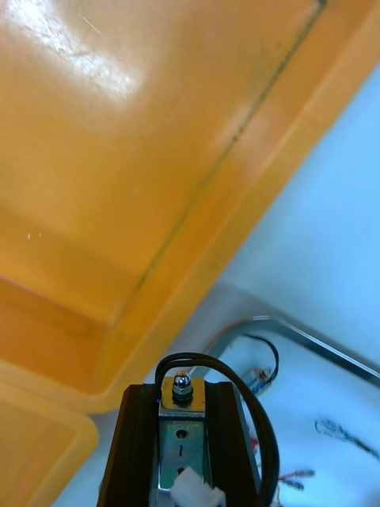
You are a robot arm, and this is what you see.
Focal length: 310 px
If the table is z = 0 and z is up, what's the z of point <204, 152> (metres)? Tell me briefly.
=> Its height is 0.000 meters.
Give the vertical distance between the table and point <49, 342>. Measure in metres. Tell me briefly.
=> It's 0.039 meters up.
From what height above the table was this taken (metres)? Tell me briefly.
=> It's 0.216 meters up.
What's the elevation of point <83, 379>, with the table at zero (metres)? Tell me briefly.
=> It's 0.058 meters up.
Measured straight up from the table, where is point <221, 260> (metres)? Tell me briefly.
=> Its height is 0.067 meters.
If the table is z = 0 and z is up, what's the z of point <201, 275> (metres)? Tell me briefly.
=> It's 0.067 meters up.
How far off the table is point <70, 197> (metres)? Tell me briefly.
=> Its height is 0.000 meters.
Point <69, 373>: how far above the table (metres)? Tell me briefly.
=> Its height is 0.057 meters.
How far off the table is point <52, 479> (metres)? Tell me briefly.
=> Its height is 0.062 meters.
